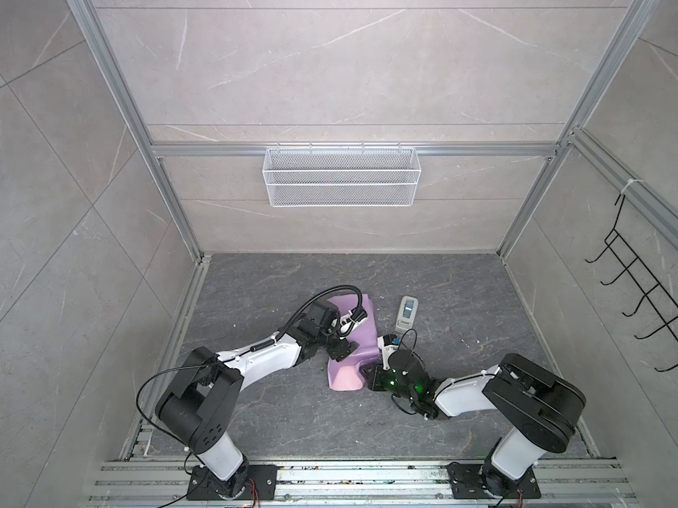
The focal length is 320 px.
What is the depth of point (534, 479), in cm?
75.2
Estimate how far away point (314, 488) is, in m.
0.749
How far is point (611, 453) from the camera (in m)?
0.802
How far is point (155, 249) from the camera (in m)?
1.005
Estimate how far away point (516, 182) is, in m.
1.040
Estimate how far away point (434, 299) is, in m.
1.096
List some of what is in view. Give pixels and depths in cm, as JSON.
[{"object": "white wire mesh basket", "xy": [391, 180], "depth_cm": 90.1}, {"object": "white tape dispenser", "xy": [406, 314], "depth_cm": 100.9}, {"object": "aluminium base rail", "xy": [309, 492], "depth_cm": 74.1}]
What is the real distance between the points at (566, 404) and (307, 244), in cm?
94.1
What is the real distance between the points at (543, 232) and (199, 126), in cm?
111.2
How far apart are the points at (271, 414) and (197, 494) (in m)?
0.230
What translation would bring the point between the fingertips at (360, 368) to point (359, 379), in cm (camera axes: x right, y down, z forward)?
-0.6, 2.9, -1.0
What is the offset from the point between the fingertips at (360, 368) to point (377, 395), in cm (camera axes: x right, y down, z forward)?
4.3, 6.8, -2.6
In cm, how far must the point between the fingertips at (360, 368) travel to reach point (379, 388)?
10.6
